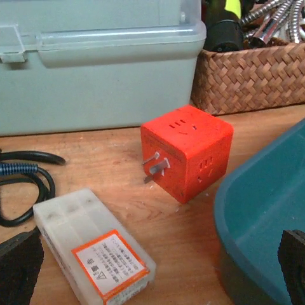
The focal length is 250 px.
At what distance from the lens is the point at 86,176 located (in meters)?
0.256

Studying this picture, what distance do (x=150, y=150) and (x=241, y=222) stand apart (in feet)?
0.318

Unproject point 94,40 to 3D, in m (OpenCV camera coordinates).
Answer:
(-0.056, -0.108, 0.240)

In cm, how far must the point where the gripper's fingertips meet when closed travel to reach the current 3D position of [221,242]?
4.5

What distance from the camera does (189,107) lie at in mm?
238

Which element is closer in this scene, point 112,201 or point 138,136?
point 112,201

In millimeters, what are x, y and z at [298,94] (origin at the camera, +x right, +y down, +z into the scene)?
(200, -80, 333)

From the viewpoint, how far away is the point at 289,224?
0.196 m

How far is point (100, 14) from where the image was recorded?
23.8cm

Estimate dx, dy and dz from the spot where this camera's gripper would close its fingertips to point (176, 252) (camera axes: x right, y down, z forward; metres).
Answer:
(0.015, 0.040, 0.090)

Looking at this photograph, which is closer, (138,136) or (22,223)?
(22,223)

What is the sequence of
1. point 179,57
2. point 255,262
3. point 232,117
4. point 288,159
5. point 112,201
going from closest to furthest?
point 255,262
point 288,159
point 112,201
point 179,57
point 232,117

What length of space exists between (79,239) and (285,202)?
17.3 centimetres

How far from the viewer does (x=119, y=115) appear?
305 mm

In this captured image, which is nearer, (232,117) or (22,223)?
(22,223)

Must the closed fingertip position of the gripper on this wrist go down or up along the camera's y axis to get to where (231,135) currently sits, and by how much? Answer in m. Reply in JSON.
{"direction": "up", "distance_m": 0.050}

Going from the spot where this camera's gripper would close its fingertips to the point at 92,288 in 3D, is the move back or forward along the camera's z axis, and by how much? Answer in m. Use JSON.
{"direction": "forward", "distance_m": 0.047}

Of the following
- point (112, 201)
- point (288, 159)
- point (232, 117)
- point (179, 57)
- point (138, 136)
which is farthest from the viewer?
point (232, 117)

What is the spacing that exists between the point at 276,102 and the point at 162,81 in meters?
0.169

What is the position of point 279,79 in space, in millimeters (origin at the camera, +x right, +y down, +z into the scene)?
(163, -95, 314)

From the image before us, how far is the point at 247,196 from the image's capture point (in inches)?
6.73

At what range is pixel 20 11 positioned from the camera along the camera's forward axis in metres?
0.232

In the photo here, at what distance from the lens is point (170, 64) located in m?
0.264

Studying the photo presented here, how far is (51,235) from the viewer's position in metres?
0.173

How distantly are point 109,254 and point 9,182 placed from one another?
14.9 cm

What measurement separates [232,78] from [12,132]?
0.919 ft

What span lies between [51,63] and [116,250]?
194 mm
